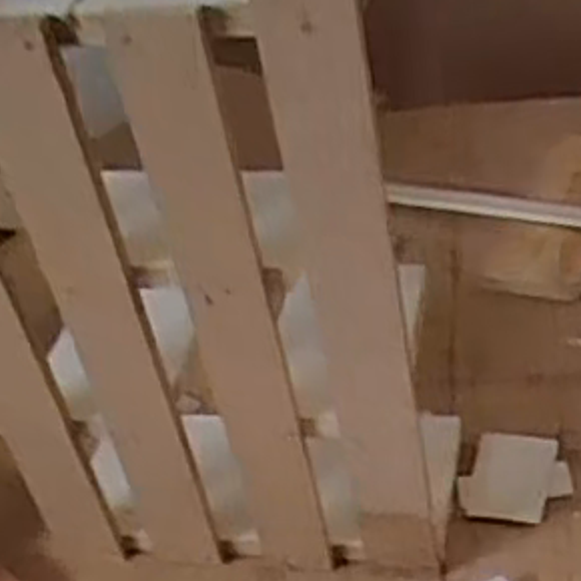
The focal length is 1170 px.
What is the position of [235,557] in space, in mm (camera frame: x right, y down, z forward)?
(-39, 189, 822)

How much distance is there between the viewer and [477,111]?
3.965 feet

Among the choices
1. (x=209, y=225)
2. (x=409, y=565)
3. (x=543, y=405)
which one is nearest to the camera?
(x=209, y=225)

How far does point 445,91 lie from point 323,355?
57.4 cm

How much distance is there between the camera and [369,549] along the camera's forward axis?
0.774 meters

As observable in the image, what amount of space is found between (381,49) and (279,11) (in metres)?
0.642

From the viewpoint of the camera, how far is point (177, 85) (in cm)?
57.4

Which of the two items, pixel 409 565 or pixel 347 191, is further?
pixel 409 565

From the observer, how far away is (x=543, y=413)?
87.8 centimetres

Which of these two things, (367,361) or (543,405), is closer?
(367,361)

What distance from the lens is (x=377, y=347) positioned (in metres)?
0.686

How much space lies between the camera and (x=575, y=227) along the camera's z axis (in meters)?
1.004

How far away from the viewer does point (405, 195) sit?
108.7 cm

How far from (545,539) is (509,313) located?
24.2 cm

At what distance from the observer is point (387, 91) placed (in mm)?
1212

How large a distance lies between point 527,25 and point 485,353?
360 millimetres

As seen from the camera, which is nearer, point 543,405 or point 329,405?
point 329,405

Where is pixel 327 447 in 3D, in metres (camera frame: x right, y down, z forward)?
(0.023, 0.097, 0.721)

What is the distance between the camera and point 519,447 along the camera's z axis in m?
0.835

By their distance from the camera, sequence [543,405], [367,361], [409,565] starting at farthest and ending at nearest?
1. [543,405]
2. [409,565]
3. [367,361]

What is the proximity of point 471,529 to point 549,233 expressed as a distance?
304mm

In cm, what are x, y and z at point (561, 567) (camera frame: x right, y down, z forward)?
(17.9, 18.3, 75.9)

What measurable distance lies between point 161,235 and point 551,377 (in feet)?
1.309
